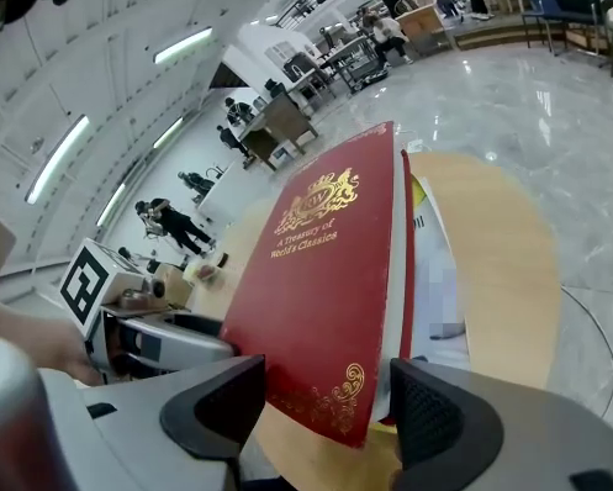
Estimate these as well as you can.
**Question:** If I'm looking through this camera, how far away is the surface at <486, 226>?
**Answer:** Around 12.6 centimeters.

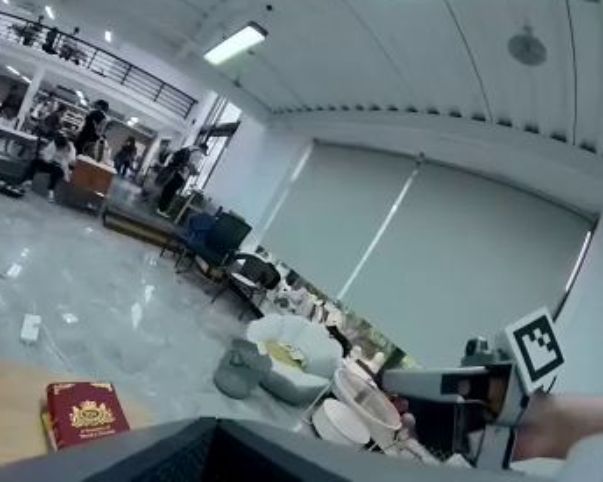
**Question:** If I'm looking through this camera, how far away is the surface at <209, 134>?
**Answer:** Around 650.9 centimeters.

